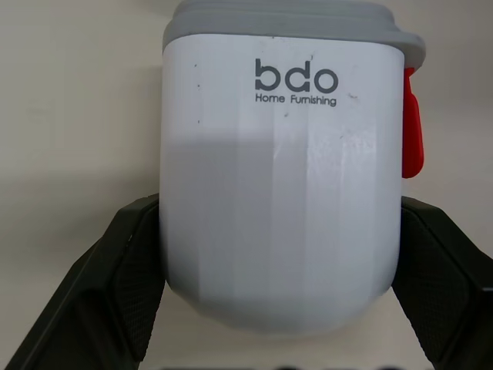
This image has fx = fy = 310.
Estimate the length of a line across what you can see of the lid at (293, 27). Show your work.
Physical span ≈ 6.3 cm
Edges: (174, 17), (420, 38)
Span in pixels = sqrt((420 - 174)^2 + (38 - 17)^2) = 247 px
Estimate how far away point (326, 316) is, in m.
0.066
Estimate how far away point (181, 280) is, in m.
0.069
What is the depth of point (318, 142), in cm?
6.7
